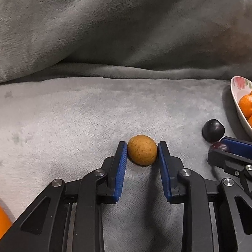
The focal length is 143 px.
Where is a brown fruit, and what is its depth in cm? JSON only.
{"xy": [142, 150], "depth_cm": 11.0}
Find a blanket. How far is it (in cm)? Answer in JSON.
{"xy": [76, 117], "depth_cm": 13.2}
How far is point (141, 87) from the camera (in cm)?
18.2
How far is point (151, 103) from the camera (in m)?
0.17
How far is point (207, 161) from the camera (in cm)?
13.6
